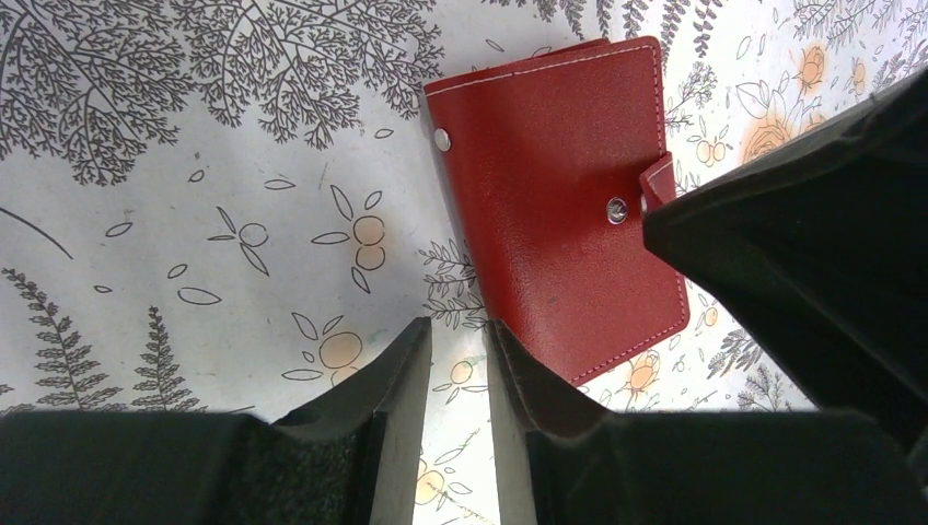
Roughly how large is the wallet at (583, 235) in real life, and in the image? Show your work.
Physical size: about 10.5 cm
Edges: (537, 57), (617, 364)
Size in the image = sqrt((617 - 537)^2 + (364 - 57)^2) = 317 px
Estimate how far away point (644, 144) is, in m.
0.156
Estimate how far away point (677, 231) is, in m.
0.123
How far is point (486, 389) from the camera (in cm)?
16.7
